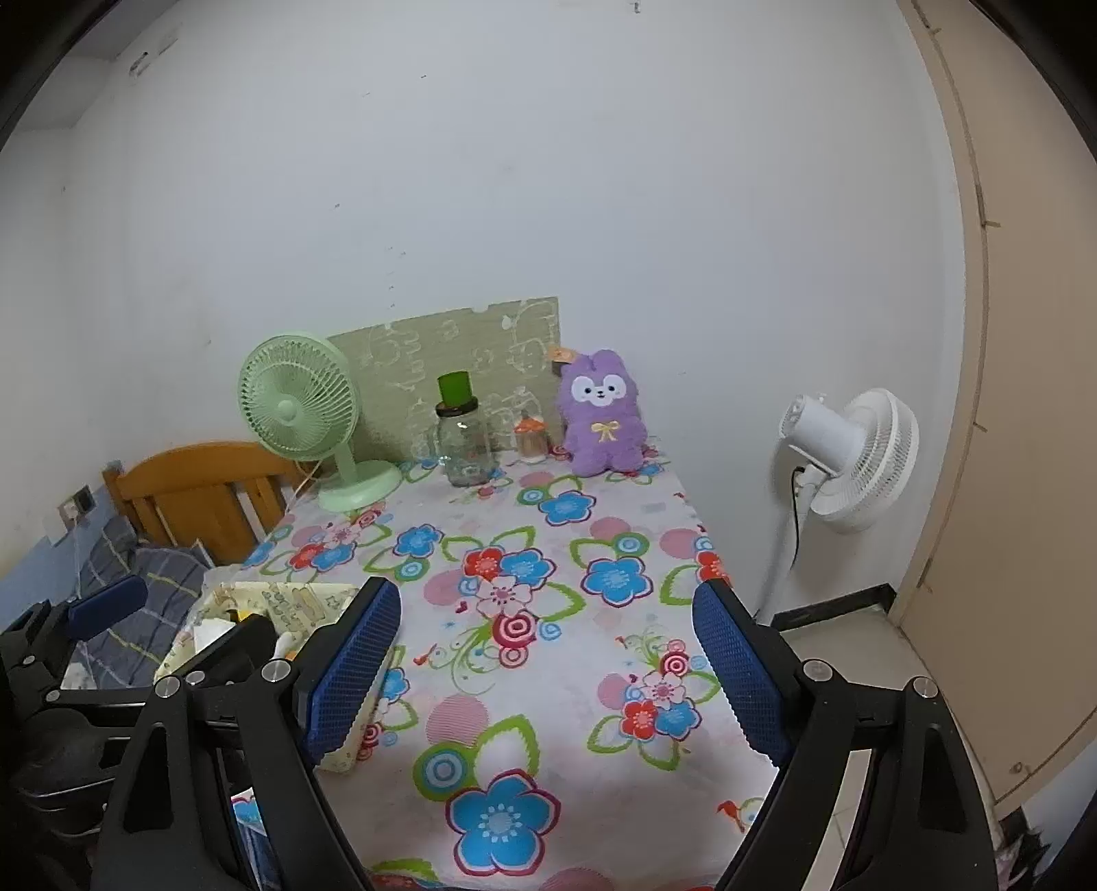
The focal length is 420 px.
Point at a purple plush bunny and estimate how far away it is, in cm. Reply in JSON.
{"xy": [607, 434], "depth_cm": 66.4}
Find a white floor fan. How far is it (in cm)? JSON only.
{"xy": [858, 453], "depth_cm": 60.0}
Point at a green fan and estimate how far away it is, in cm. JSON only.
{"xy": [299, 397], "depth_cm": 54.7}
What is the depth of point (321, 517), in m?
0.67
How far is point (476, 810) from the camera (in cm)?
23.6
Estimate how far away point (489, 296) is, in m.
0.70
